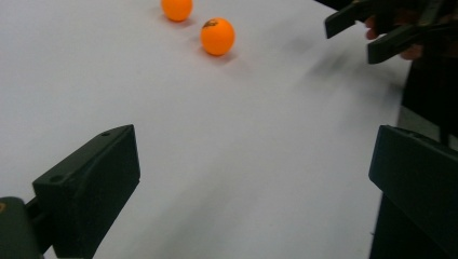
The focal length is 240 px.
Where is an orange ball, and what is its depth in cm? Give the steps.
Location: (216, 32)
Opposite edges: (204, 49), (229, 23)
Apparent size = √((229 − 204)² + (49 − 23)²) = 36 px
True size ≈ 3.9 cm
Distance = focal length × true size / apparent size = 240 × 3.9 / 36 = 26.0 cm
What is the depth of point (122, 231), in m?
0.145
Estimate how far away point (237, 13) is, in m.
0.362
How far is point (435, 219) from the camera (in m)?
0.068
